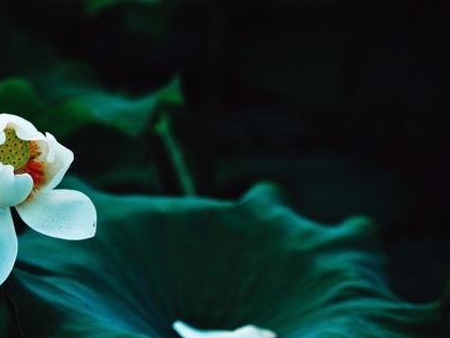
Depth of the lotus flower from the viewer?
0.883 meters
